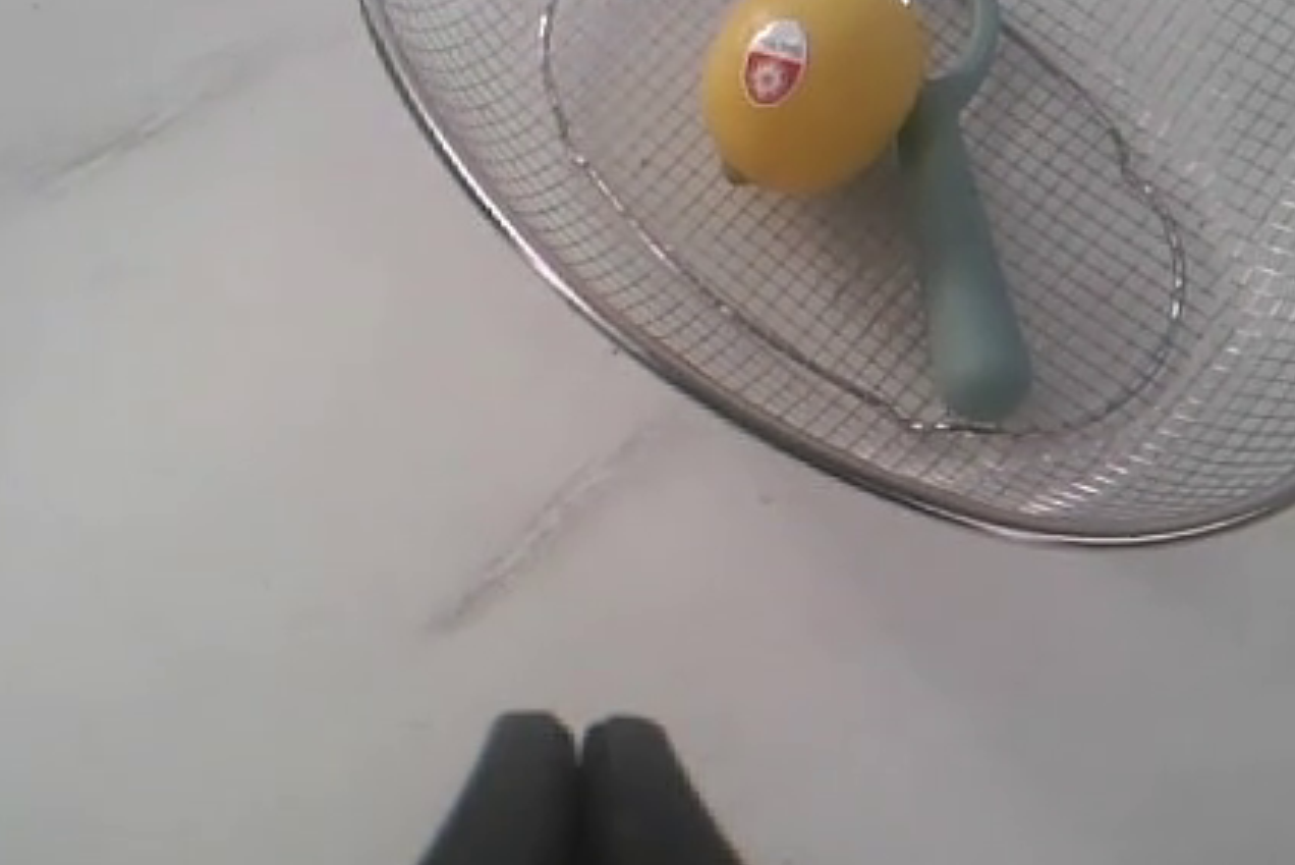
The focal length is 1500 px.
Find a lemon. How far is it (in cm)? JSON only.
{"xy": [817, 62], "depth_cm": 39.5}
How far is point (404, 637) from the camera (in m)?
0.41
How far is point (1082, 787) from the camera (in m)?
0.39
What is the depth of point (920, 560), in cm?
41.2
